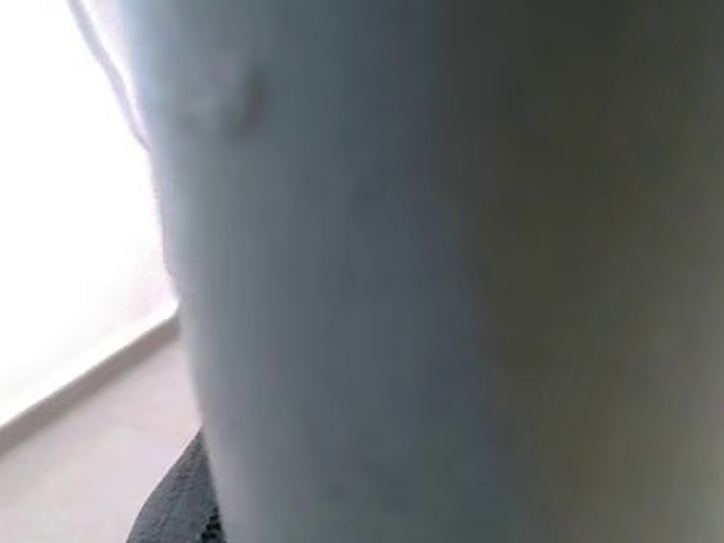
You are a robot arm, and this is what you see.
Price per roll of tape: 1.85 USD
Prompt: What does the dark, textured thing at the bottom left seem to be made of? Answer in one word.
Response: Fabric

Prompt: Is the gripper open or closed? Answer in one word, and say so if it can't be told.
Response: Unclear

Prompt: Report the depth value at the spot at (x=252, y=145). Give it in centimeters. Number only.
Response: 4

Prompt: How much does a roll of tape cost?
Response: A roll of tape costs 1.85 USD.

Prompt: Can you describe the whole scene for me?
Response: A large, blurry grey surface fills most of the view, shading to a dark brownish tone on the right. To the left there is a very bright, washed-out area above a pale pinkish surface, with a slanted edge between them. A bit of dark, textured material pokes out at the bottom left.

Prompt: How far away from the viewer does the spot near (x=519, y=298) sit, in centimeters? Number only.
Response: 4

